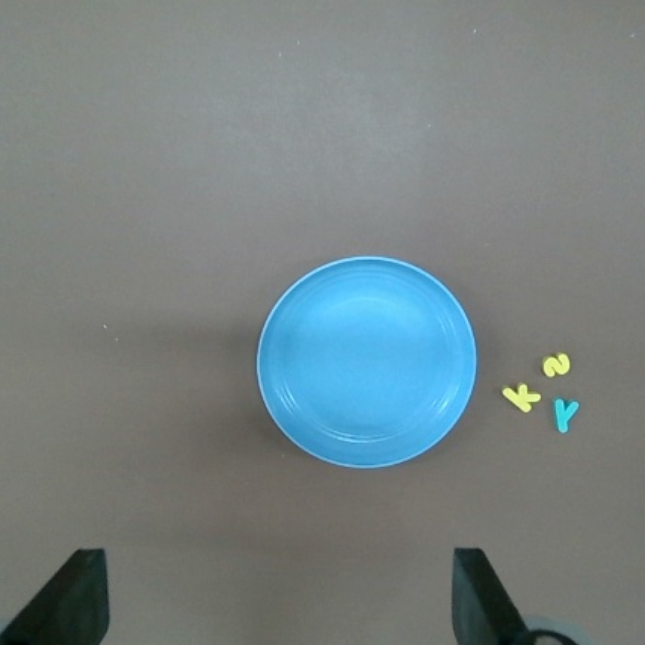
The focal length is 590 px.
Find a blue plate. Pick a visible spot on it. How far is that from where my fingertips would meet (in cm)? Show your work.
Where the fingertips would meet: at (282, 561), depth ≈ 16.4 cm
Blue plate: at (366, 352), depth ≈ 54.8 cm
Forward = object depth − fingertip depth = 54.8 − 16.4 = 38.4 cm
Right of the fingertips ≈ 5.5 cm
Down from the fingertips ≈ -5.1 cm
Total distance = √(forward² + right² + down²) = √(38.4² + 5.5² + (-5.1)²) = 39.1 cm
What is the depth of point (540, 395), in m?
0.561
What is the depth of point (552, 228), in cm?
53.0
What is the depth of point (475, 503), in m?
0.584
